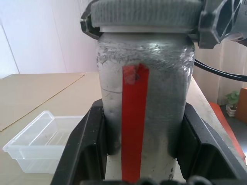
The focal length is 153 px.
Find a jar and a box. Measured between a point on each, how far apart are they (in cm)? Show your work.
Jar: at (161, 104), depth: about 6.1 cm
Box: at (44, 141), depth: about 24.6 cm
Difference in the image plane: about 16.5 cm
Depth difference = 24.6 - 6.1 = 18.5 cm
Distance = sqrt(difference in the image plane^2 + depth difference^2) = sqrt(16.5^2 + 18.5^2) = 24.8 cm
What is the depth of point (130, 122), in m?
0.062
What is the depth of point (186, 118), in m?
0.070
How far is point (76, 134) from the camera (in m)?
0.064
